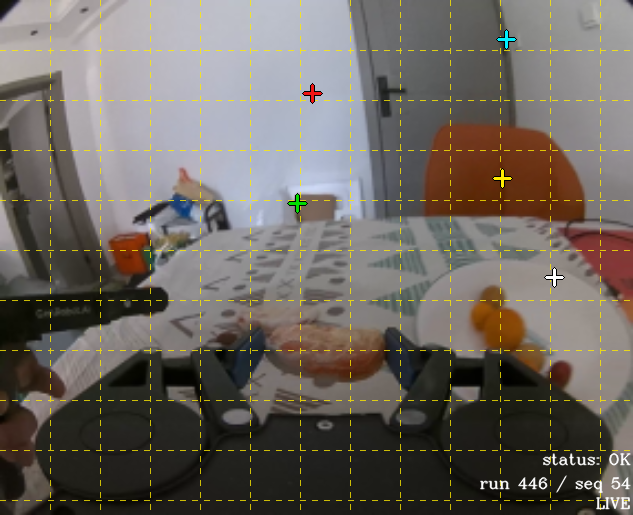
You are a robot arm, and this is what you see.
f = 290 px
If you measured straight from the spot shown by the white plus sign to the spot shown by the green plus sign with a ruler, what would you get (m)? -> 1.60
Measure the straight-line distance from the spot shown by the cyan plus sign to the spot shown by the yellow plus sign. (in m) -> 1.20
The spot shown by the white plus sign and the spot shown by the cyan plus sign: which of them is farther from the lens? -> spot shown by the cyan plus sign
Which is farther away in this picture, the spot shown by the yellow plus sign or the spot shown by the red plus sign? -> spot shown by the red plus sign
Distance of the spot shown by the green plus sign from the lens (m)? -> 1.74
